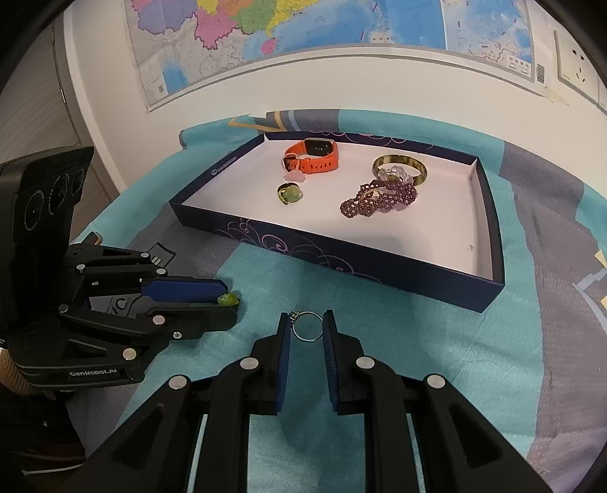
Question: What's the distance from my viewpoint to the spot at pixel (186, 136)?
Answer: The depth is 47.3 cm.

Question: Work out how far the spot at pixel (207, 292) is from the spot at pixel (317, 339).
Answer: Looks like 8.0 cm.

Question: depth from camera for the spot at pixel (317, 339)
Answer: It's 13.1 cm away.

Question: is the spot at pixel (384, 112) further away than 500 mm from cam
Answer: no

